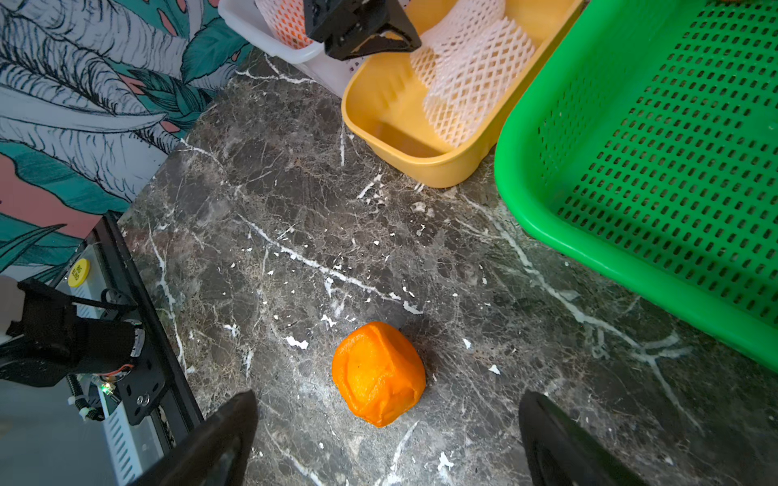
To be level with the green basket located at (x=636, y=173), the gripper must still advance 16.8 cm.
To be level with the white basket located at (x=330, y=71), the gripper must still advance 30.8 cm.
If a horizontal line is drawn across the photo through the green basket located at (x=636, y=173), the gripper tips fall below it.
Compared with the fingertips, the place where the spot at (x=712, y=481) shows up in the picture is lower.
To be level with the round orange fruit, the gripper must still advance 7.7 cm.
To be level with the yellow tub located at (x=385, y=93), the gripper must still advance 31.2 cm.
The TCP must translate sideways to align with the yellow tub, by 0.3 cm to the left.
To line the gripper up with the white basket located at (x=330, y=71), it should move 6.7 cm to the left and 12.0 cm up.
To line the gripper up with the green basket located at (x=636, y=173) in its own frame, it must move 4.0 cm up.
